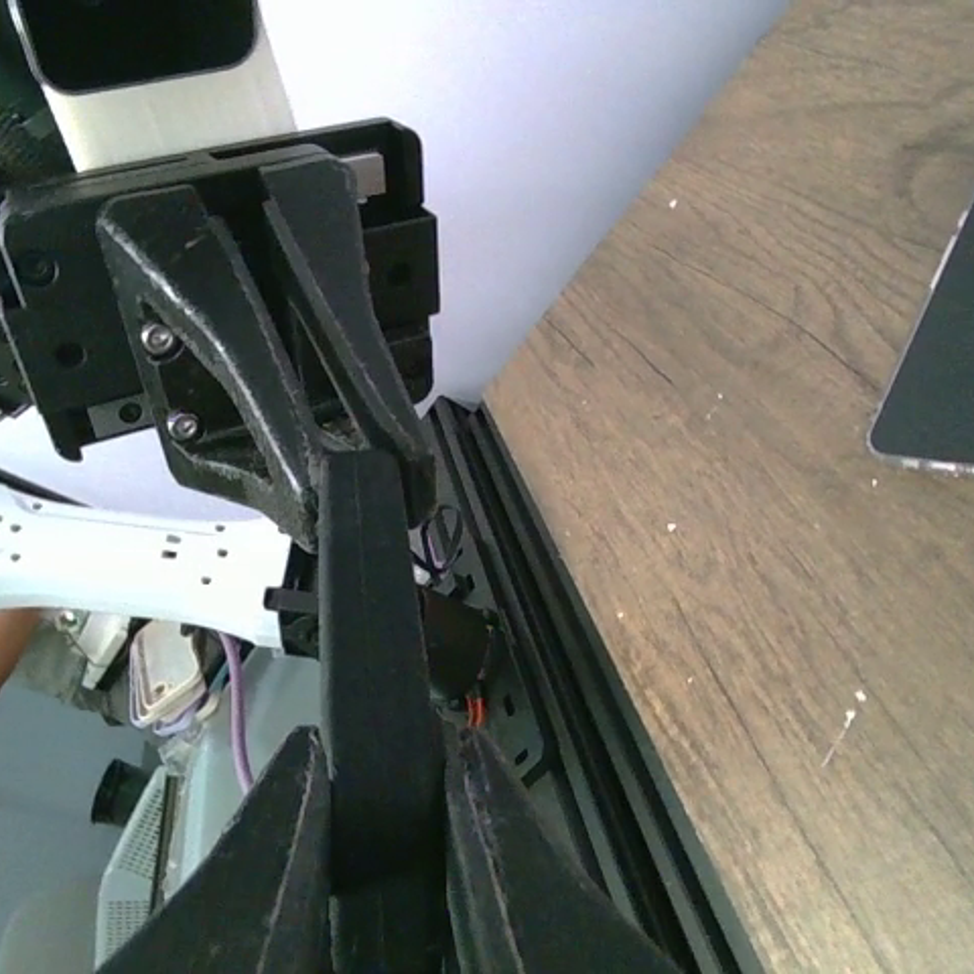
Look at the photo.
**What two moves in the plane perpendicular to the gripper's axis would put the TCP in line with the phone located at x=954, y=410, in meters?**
0.224 metres right, 0.032 metres down

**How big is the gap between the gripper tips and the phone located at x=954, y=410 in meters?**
approx. 0.318 metres

